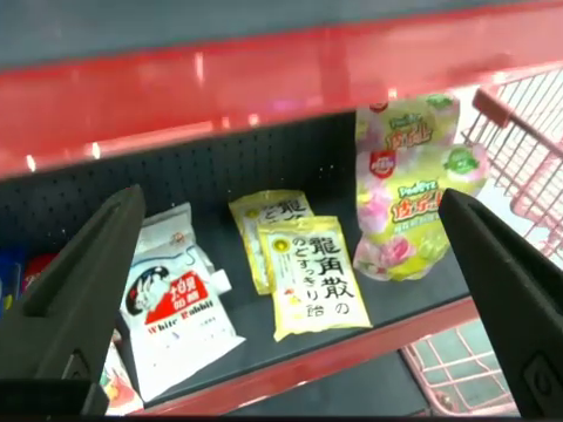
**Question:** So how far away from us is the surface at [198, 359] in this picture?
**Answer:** 18.7 inches.

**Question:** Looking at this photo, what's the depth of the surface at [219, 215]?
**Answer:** 25.7 inches.

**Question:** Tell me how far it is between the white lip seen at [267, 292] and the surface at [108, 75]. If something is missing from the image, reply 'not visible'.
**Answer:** not visible

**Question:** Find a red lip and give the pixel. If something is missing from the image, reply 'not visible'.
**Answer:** [243, 82]

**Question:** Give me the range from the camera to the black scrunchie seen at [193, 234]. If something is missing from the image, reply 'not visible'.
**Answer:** not visible

